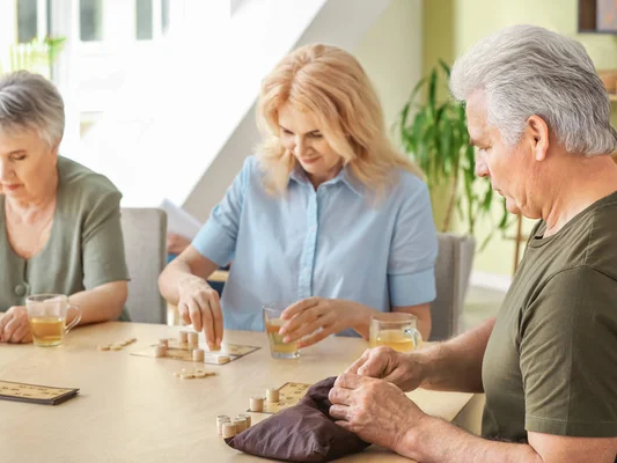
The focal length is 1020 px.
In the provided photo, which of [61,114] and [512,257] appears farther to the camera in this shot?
[512,257]

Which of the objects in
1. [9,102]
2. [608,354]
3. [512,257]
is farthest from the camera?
[512,257]

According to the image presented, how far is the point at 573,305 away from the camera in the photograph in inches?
53.7

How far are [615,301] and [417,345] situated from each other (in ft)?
2.42

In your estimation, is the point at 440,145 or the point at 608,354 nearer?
the point at 608,354

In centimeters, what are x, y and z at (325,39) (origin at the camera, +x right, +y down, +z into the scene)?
(8, -92, 486)

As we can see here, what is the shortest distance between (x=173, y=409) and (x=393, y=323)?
0.50 meters

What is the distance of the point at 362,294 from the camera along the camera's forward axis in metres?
2.63

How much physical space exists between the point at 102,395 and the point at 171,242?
82.3 inches

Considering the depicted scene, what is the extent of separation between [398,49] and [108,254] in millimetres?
4631

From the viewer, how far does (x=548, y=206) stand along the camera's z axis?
1.53 m

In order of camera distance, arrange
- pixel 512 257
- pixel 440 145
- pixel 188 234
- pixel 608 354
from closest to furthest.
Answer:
pixel 608 354 < pixel 188 234 < pixel 440 145 < pixel 512 257

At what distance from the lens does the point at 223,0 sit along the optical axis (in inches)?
196

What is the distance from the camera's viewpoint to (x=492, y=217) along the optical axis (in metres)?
6.97

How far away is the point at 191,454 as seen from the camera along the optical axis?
5.03 feet

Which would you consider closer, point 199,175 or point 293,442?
point 293,442

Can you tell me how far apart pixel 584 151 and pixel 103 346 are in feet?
3.87

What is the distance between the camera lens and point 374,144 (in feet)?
8.73

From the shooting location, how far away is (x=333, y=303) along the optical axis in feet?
7.39

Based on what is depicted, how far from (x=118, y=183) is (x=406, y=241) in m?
2.51

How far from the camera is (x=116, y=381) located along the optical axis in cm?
194

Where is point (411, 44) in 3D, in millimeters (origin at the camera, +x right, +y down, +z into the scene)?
(714, -1296, 7059)

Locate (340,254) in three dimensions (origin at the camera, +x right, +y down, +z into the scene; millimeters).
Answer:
(84, 58, 2636)
